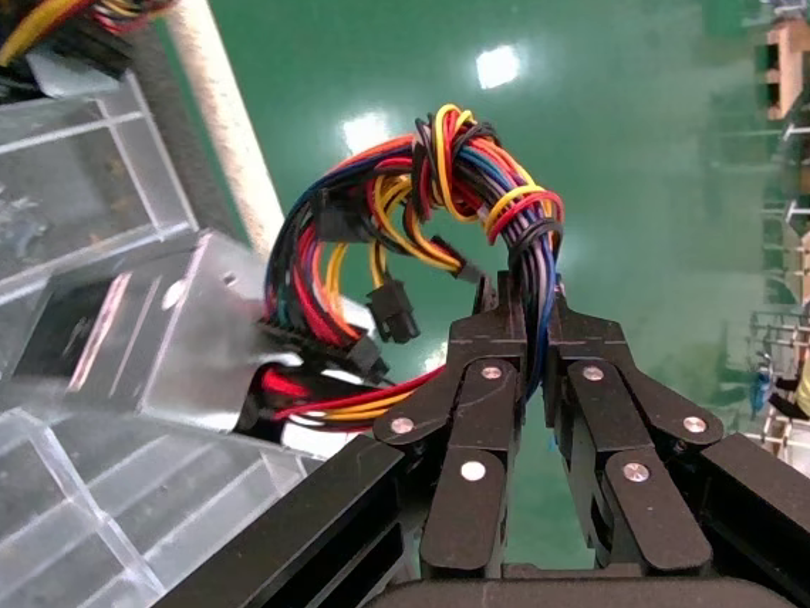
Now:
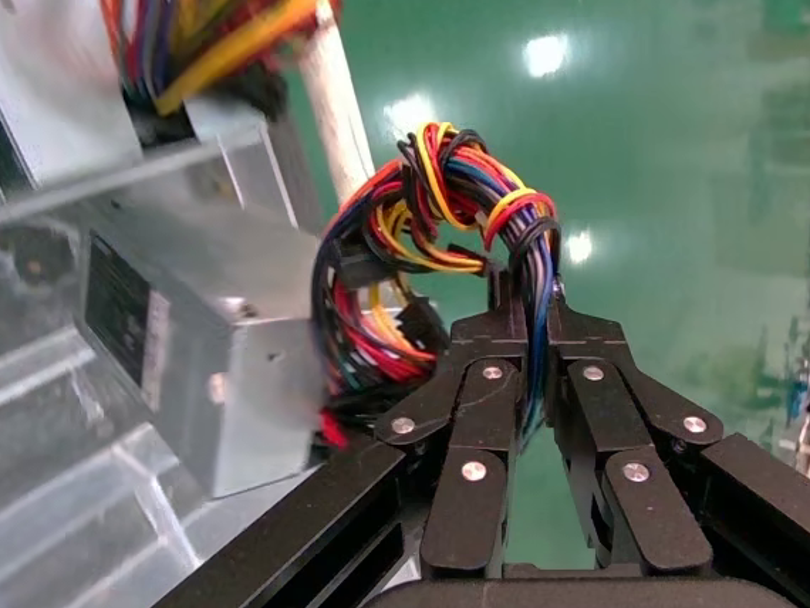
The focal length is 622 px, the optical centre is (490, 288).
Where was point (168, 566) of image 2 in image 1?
[77, 526]
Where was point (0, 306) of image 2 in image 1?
out of view
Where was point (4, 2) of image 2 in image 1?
out of view
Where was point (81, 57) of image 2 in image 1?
out of view
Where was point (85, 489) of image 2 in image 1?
out of view
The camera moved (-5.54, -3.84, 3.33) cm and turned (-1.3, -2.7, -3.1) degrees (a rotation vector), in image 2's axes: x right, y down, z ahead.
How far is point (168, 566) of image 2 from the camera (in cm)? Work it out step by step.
Match in image 1: (77, 526)
Lens distortion: small
With the camera's turn undone = (77, 526) rotated by (1.3, 2.7, 3.1) degrees = (110, 482)
Shift in y = 482 − 566 = -84 px
Pixels from centre = 482 − 288 = 194 px
Depth = (focal length × move down − pixels from centre × move ahead) ÷ shift = (622 × (-3.84) − 194 × 3.33) ÷ (-84) = (-2388.48 − 646.02) ÷ (-84) = -3034.5 ÷ (-84) = 36.1 cm
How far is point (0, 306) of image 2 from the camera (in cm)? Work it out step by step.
Match in image 1: out of view, so can't triangulate
Depth by eye ≈ 28.5 cm
